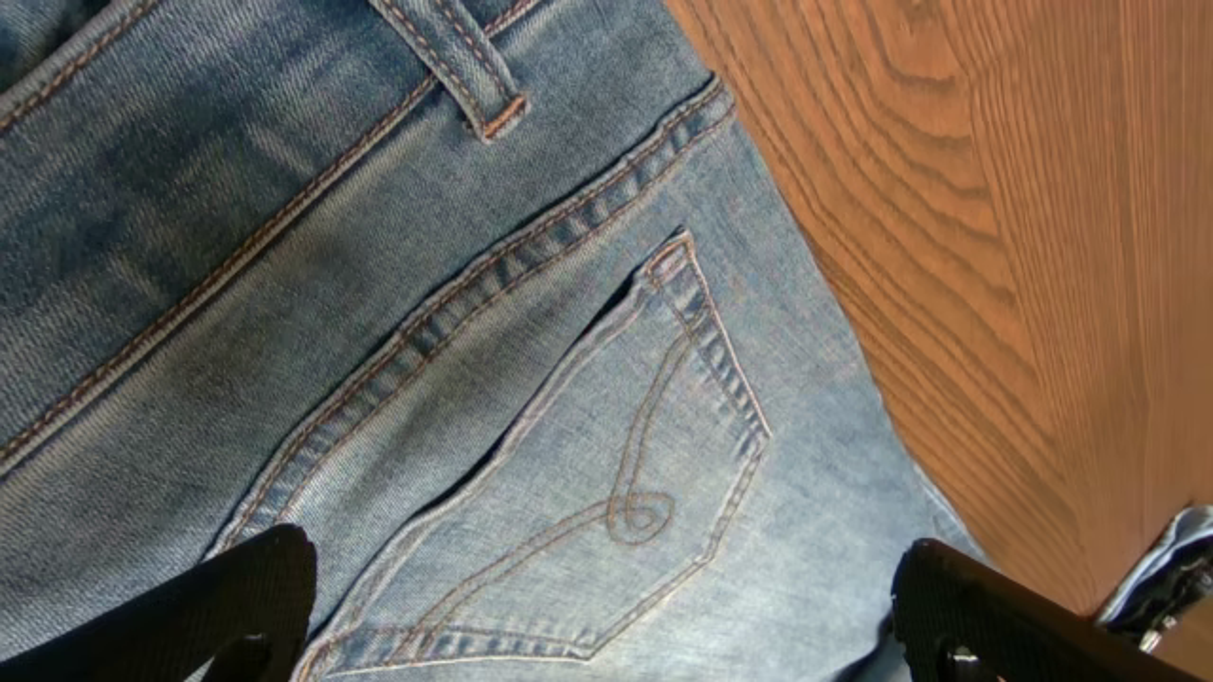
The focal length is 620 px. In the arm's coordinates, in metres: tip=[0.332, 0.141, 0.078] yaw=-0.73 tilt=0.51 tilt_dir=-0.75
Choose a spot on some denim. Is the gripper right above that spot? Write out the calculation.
Denim: at (423, 319)
Where the gripper would land: (447, 346)
Gap right in the picture ≈ -0.005 m
Gap up in the picture ≈ 0.008 m
Picture right, in the arm's axes = (cos(yaw), sin(yaw)) = (cos(-0.73), sin(-0.73)) = (0.745, -0.667)
Picture up, in the arm's axes = (-sin(yaw), cos(yaw)) = (0.667, 0.745)
Move = gap right × picture right + gap up × picture up = -0.005 × (0.745, -0.667) + 0.008 × (0.667, 0.745) = (0.002, 0.009) m
New position = tip + move = (0.332, 0.141) + (0.002, 0.009) = (0.334, 0.150) m
Distance to move = √(0.002² + 0.009²) = 0.009 m
Lined up (within 0.02 m)? 0.009 < 0.02, so yes
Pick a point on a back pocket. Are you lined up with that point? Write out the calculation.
Back pocket: at (582, 523)
Where the gripper would land: (447, 346)
Gap right in the picture ≈ 0.038 m
Gap up in the picture ≈ -0.077 m
Picture right, in the arm's axes = (cos(yaw), sin(yaw)) = (cos(-0.73), sin(-0.73)) = (0.745, -0.667)
Picture up, in the arm's axes = (-sin(yaw), cos(yaw)) = (0.667, 0.745)
Move = gap right × picture right + gap up × picture up = 0.038 × (0.745, -0.667) + (-0.077) × (0.667, 0.745) = (-0.023, -0.083) m
New position = tip + move = (0.332, 0.141) + (-0.023, -0.083) = (0.309, 0.058) m
Distance to move = √((-0.023)² + (-0.083)²) = 0.086 m
Lined up (within 0.02 m)? 0.086 ≥ 0.02, so no
